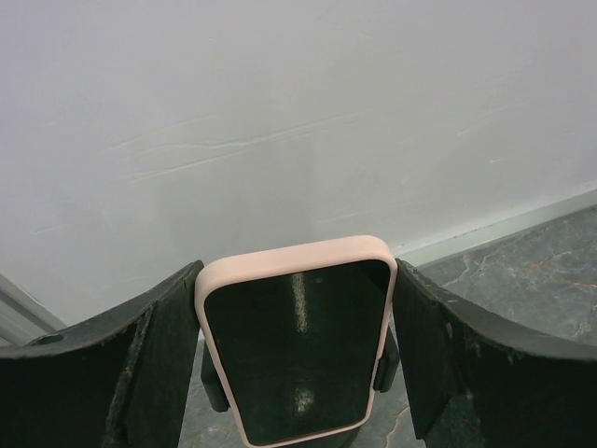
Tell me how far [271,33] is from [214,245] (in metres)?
0.19

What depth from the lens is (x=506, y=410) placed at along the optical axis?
6.4 cm

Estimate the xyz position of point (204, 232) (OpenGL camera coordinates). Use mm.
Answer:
(-86, -7, -318)

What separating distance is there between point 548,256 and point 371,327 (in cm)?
37.5

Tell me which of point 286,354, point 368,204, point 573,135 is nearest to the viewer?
point 286,354

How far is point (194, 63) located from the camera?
0.22m

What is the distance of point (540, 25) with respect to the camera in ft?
0.92

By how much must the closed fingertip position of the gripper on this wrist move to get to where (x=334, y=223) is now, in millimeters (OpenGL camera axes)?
(32, 20, -219)

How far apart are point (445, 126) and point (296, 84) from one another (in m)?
0.15

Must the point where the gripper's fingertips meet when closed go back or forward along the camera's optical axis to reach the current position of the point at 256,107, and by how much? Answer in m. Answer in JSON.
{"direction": "forward", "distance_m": 0.101}

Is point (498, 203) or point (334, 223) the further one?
point (498, 203)

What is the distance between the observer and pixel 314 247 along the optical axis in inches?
5.14

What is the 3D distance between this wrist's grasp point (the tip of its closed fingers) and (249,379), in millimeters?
53

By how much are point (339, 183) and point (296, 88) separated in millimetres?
104

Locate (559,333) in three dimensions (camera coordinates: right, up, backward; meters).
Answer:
(0.256, -0.109, -0.363)

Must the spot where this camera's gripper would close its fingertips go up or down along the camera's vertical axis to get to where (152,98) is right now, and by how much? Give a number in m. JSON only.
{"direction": "up", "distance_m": 0.096}

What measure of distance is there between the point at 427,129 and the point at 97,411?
0.31 metres

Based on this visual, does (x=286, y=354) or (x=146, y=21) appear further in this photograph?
(x=146, y=21)

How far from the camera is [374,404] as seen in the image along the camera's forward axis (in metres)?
0.33

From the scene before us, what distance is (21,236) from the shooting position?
260 mm

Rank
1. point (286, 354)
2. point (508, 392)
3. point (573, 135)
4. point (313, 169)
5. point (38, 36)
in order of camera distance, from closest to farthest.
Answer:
point (508, 392)
point (286, 354)
point (38, 36)
point (313, 169)
point (573, 135)

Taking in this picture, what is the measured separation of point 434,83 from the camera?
28.5cm

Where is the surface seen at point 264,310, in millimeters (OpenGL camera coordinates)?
(-14, -31, -133)

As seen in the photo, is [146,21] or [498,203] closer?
[146,21]

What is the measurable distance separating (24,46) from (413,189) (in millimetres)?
319

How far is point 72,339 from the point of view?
76 millimetres

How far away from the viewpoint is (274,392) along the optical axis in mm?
166
